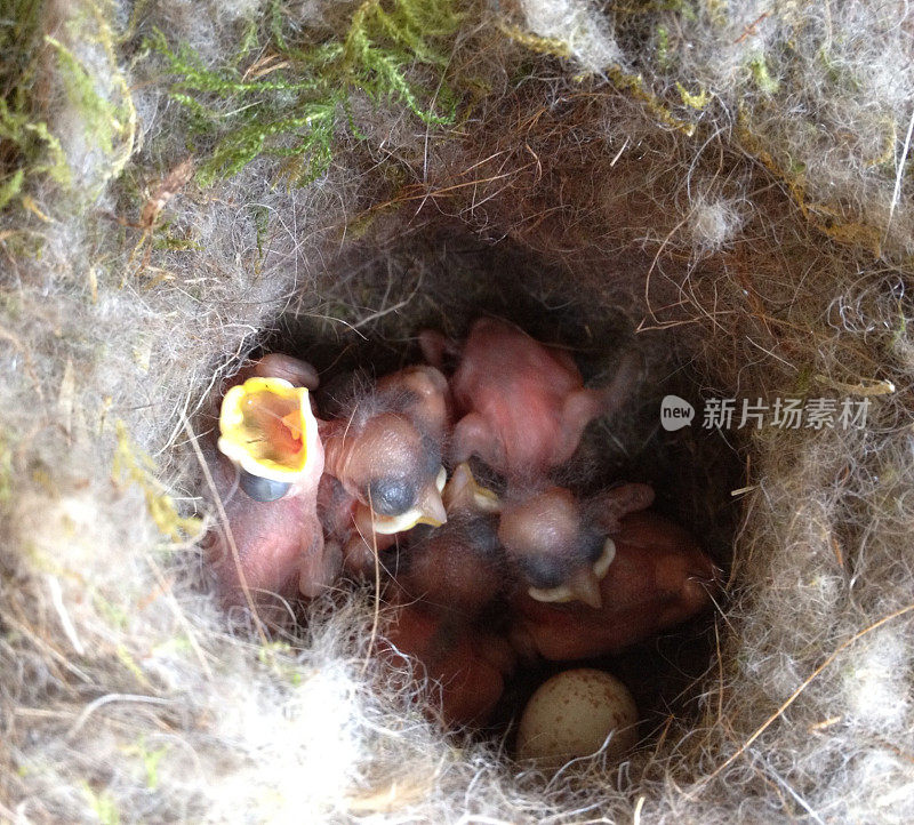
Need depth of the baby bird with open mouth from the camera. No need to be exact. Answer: 12 cm
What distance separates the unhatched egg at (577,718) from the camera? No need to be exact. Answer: 12 cm
